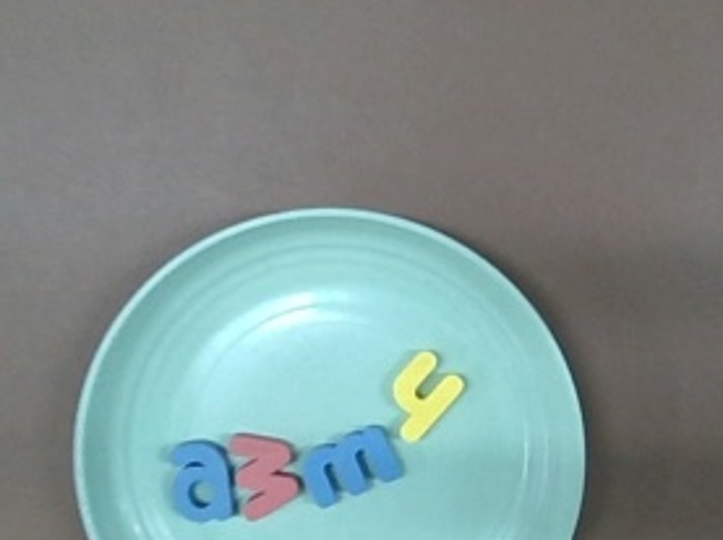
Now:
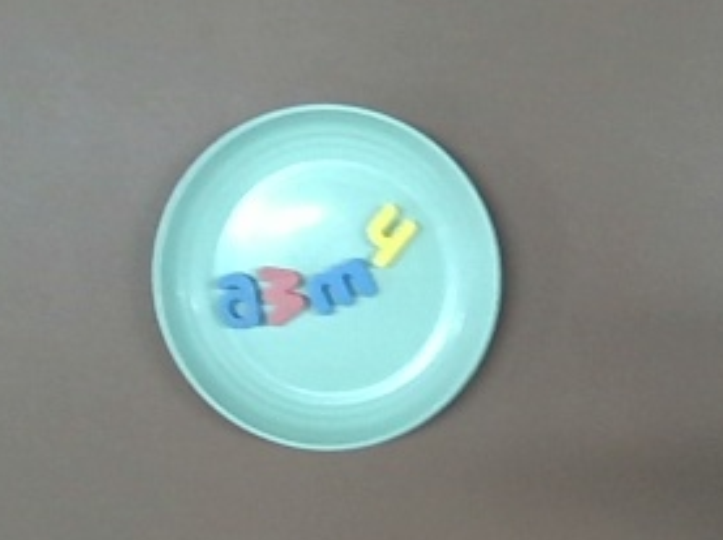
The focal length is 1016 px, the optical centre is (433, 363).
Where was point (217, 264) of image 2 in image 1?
[172, 427]
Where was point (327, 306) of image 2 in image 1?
[330, 494]
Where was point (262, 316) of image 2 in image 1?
[234, 505]
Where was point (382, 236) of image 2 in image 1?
[414, 396]
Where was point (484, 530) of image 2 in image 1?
out of view
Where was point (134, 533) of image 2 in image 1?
out of view
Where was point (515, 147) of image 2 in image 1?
[610, 271]
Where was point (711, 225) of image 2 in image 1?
out of view
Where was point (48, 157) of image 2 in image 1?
out of view
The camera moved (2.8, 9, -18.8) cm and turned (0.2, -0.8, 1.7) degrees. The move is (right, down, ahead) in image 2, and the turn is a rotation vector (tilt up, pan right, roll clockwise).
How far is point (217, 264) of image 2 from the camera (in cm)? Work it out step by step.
Same point in image 1: (172, 427)
Lens distortion: small
With the camera's turn undone = (172, 427) rotated by (-0.2, 0.8, -1.7) degrees = (189, 438)
Disparity in y = 438 - 264 = 174 px
Pixels from centre = 438 - 363 = 75 px
Depth = (focal length * move down - pixels from centre * move ahead) / disparity = (1016 * 9 - 75 * (-18.8)) / 174 = (9144 - (-1410)) / 174 = 10554 / 174 = 60.7 cm
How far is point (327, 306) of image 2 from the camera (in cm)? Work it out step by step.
Same point in image 1: (330, 494)
Lens distortion: small
With the camera's turn undone = (330, 494) rotated by (-0.2, 0.8, -1.7) degrees = (348, 500)
Disparity in y = 500 - 306 = 194 px
Pixels from centre = 500 - 363 = 137 px
Depth = (focal length * move down - pixels from centre * move ahead) / disparity = (1016 * 9 - 137 * (-18.8)) / 194 = (9144 - (-2575.6)) / 194 = 11719.6 / 194 = 60.4 cm
